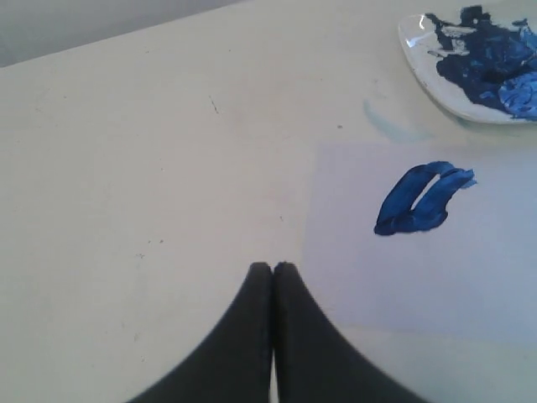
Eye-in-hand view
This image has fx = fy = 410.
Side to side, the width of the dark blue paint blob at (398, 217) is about 5.9 cm.
